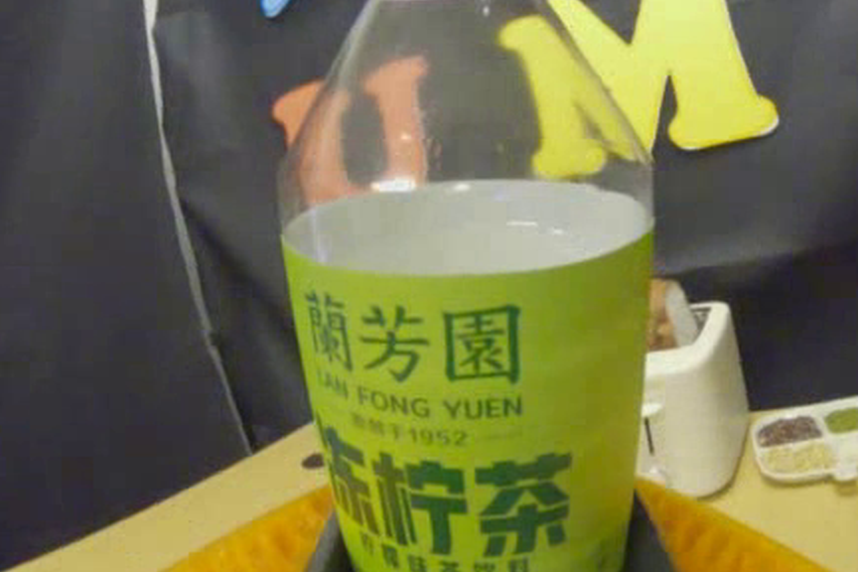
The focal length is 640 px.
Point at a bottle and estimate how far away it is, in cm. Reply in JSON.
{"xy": [469, 165], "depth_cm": 8.7}
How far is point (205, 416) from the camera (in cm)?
115.6
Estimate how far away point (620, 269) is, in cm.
9.3
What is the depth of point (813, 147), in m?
0.721
